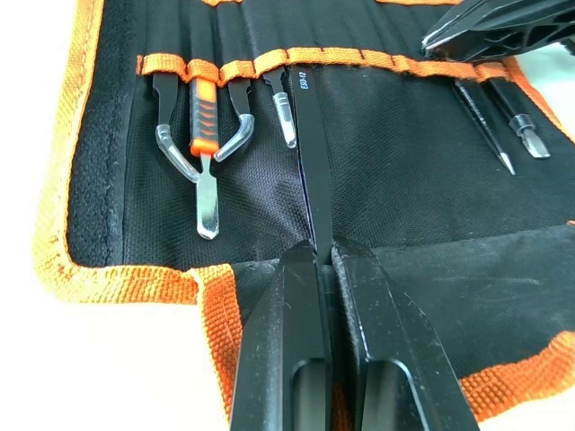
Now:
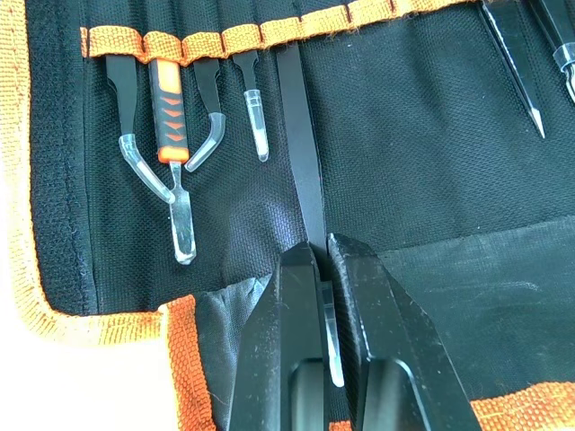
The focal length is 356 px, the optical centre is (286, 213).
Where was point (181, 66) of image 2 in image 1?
[217, 86]
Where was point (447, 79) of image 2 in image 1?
[431, 126]
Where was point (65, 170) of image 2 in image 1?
[104, 133]
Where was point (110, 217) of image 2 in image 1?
[135, 180]
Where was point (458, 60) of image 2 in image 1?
[439, 115]
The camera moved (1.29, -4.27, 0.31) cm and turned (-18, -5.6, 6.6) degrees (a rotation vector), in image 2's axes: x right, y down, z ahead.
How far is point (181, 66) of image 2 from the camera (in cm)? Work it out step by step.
In image 1: (217, 86)
Lens distortion: small
With the camera's turn undone = (217, 86) rotated by (18, 5.6, -6.6) degrees = (220, -48)
Disparity in y = -48 - 66 = -114 px
Pixels from centre = -48 - 213 = -261 px
Depth = (focal length * move down - pixels from centre * move ahead) / disparity = (356 * (-4.27) - (-261) * 0.31) / (-114) = (-1520.12 - (-80.91)) / (-114) = -1439.21 / (-114) = 12.6 cm
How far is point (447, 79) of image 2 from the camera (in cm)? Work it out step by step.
In image 1: (431, 126)
Lens distortion: small
With the camera's turn undone = (431, 126) rotated by (18, 5.6, -6.6) degrees = (480, -39)
Disparity in y = -39 - 79 = -118 px
Pixels from centre = -39 - 213 = -252 px
Depth = (focal length * move down - pixels from centre * move ahead) / disparity = (356 * (-4.27) - (-252) * 0.31) / (-118) = (-1520.12 - (-78.12)) / (-118) = -1442 / (-118) = 12.2 cm
